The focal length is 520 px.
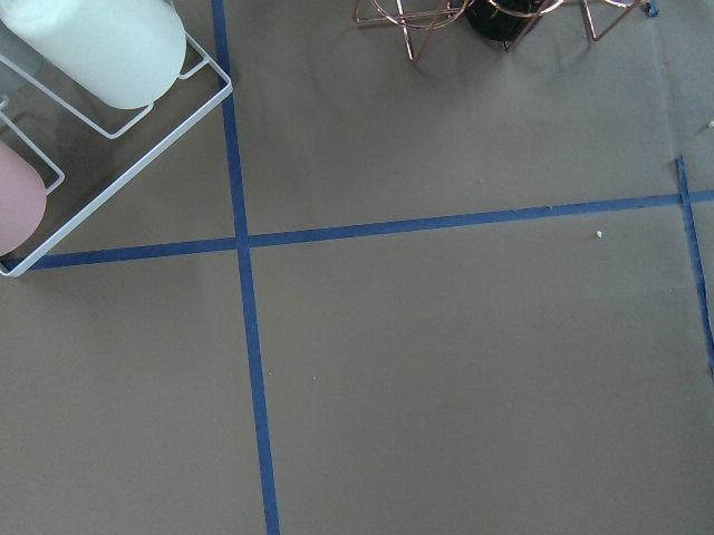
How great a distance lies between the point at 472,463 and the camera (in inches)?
16.92

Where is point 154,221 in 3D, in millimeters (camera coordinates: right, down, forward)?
(-162, -39, 414)

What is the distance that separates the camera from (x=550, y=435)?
44.1 centimetres

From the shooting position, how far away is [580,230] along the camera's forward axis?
462mm

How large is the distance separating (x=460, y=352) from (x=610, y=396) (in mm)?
140

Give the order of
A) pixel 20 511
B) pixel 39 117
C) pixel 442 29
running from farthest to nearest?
pixel 442 29 → pixel 39 117 → pixel 20 511

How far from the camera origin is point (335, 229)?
1.420 feet

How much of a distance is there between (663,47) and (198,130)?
0.437 meters

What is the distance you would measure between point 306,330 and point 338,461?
108 millimetres

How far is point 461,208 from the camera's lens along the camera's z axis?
44.9 centimetres

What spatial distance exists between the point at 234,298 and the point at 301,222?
0.082 meters

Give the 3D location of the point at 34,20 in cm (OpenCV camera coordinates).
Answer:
(-16.4, -12.7, 26.2)

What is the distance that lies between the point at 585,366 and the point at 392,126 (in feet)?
0.875

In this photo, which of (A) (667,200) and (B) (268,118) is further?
(A) (667,200)

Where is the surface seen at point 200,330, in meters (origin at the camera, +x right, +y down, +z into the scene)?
(-0.125, 0.048, 0.411)

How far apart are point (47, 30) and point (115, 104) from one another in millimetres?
72

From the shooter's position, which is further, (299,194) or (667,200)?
(667,200)

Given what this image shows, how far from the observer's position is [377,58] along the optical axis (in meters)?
0.451

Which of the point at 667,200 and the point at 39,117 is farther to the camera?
the point at 667,200

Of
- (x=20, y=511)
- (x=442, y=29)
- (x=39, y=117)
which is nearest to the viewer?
(x=20, y=511)

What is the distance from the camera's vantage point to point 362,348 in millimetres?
427

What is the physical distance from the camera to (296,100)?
438 millimetres

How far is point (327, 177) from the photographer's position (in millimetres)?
436
